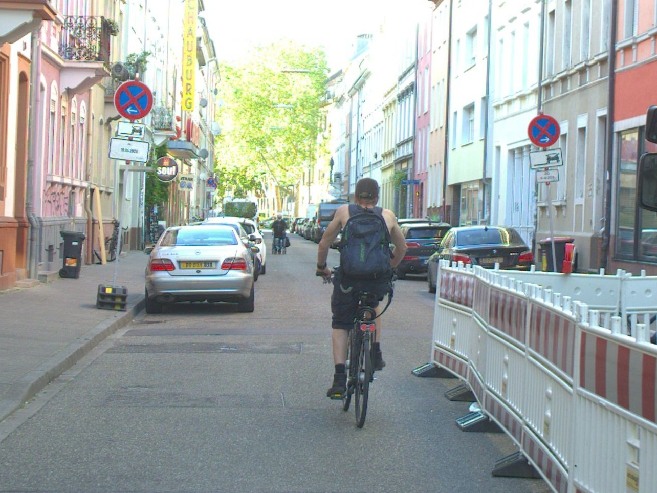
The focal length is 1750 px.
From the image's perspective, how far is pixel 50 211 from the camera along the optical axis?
32050 mm

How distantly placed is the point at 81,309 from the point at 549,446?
15368 mm

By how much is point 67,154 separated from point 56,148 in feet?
6.38

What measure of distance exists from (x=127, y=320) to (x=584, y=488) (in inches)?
609

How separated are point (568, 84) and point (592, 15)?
3119 mm

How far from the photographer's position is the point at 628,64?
38.4m

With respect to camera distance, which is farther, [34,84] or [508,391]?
[34,84]

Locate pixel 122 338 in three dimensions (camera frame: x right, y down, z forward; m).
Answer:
(-2.54, 1.13, 21.53)

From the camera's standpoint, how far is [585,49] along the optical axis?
45.0 metres

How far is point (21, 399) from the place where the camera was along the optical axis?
1398 centimetres

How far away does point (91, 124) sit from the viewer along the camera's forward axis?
39911mm

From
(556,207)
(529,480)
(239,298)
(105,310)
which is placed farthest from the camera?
(556,207)

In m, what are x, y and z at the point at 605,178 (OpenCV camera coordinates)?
(6.42, -1.56, 40.88)

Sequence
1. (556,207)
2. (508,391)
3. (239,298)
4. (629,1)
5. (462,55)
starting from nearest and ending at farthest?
1. (508,391)
2. (239,298)
3. (629,1)
4. (556,207)
5. (462,55)

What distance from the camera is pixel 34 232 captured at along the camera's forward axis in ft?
102

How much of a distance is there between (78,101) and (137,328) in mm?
13706

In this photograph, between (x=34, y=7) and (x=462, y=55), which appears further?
(x=462, y=55)

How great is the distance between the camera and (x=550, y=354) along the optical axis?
32.0 feet

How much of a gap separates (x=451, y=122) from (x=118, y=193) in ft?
96.3

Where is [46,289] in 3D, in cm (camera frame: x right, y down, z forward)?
(-468, 71, 2896)

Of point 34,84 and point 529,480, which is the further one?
point 34,84

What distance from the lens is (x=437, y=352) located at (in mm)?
19895

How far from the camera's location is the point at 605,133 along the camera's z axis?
41.3m
